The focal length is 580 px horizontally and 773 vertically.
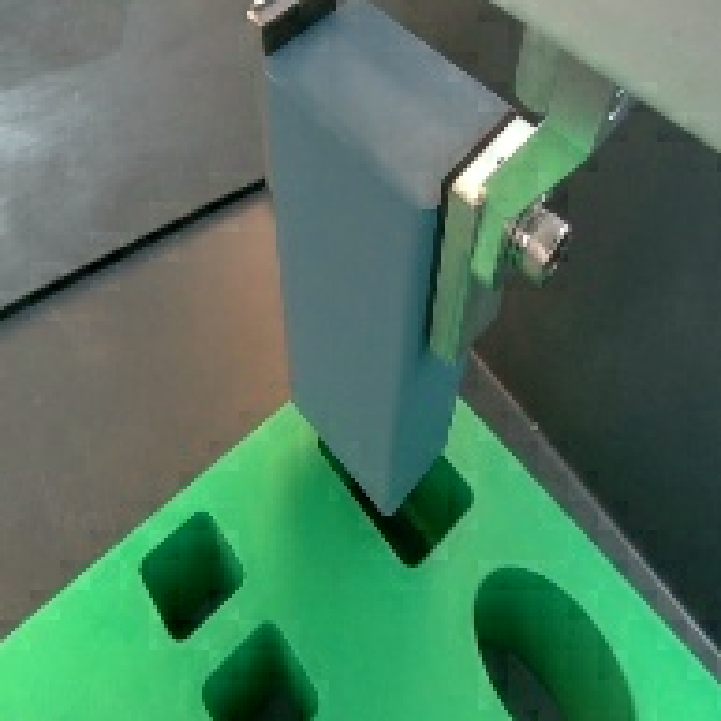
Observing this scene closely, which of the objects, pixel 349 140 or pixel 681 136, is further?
pixel 681 136

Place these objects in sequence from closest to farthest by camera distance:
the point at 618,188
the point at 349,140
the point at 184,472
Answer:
the point at 349,140 → the point at 618,188 → the point at 184,472

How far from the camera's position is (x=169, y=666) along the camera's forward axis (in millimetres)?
177

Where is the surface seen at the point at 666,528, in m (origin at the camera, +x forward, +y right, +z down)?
(0.249, 0.130, 0.054)

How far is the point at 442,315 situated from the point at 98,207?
0.858 ft

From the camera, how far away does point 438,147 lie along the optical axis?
4.56 inches

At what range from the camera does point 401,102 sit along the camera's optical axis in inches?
4.80

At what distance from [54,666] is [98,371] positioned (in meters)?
0.141

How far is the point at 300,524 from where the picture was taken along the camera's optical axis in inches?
7.98

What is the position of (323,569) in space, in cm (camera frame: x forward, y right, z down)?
(19.5, -1.3, 5.2)

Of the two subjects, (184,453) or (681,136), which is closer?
(681,136)

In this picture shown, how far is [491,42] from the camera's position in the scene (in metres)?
0.279

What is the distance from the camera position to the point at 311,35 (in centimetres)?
13.1

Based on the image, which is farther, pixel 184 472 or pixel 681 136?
pixel 184 472

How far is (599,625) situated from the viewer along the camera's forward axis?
0.191 metres

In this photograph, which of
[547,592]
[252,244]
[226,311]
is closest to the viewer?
[547,592]

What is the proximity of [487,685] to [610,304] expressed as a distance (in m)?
0.136

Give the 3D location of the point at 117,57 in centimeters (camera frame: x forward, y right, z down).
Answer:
(33.1, -14.1, -13.2)

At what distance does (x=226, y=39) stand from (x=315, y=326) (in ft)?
0.835

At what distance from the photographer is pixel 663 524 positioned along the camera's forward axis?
250 millimetres

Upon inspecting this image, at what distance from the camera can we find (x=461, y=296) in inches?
4.88

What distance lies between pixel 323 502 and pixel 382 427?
0.180 ft

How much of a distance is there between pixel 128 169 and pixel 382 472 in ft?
0.780
